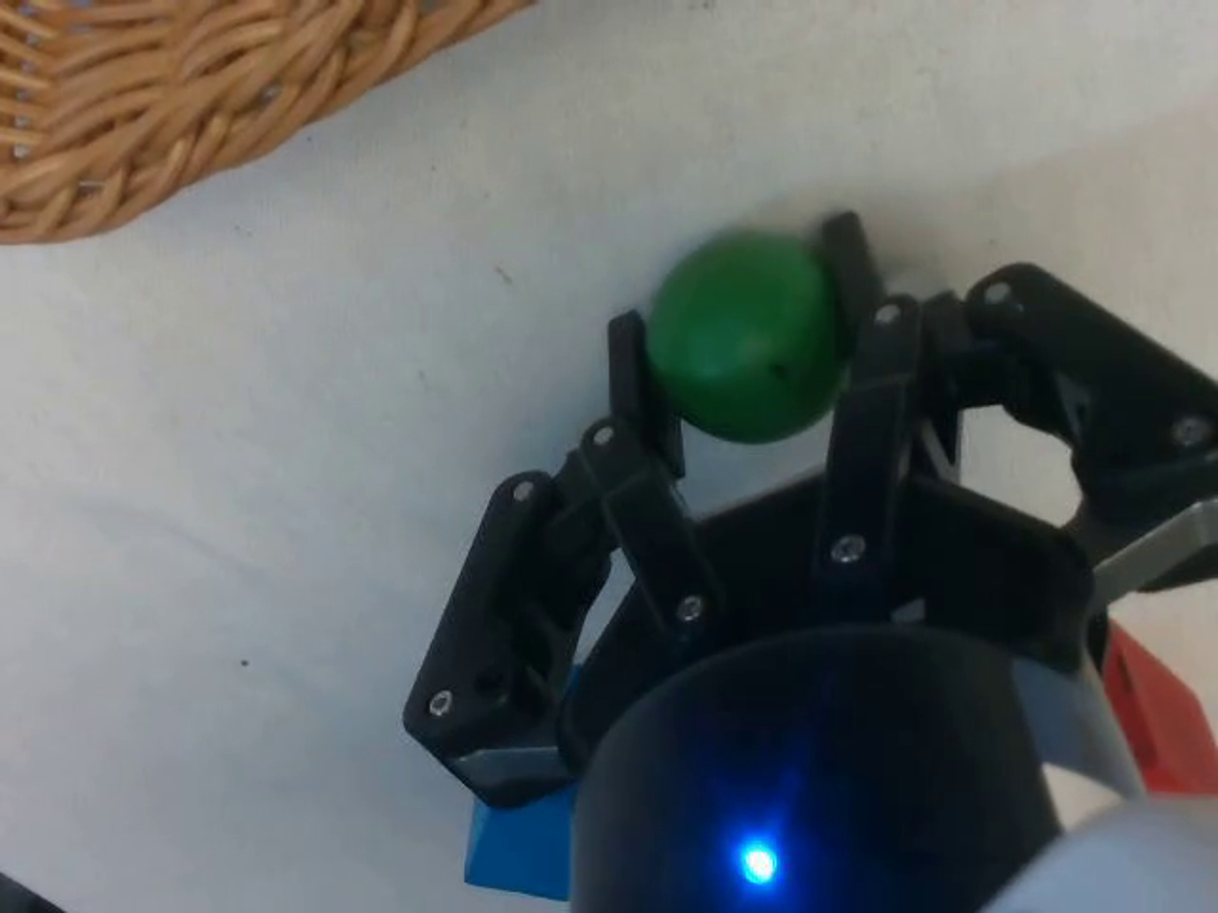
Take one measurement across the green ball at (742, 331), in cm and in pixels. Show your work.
Real span ≈ 4.5 cm
Opposite edges: (727, 233), (760, 444)
Apparent span = sqrt((760 - 727)^2 + (444 - 233)^2) = 214 px
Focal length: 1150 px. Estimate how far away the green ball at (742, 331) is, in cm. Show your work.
Distance from the camera = focal length * real span / apparent span = 1150 * 4.5 / 214 = 24.2 cm
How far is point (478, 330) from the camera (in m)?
0.270
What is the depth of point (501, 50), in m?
0.226
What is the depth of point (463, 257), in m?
0.258
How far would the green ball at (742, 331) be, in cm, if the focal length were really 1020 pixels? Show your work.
Distance from the camera = focal length * real span / apparent span = 1020 * 4.5 / 214 = 21.4 cm
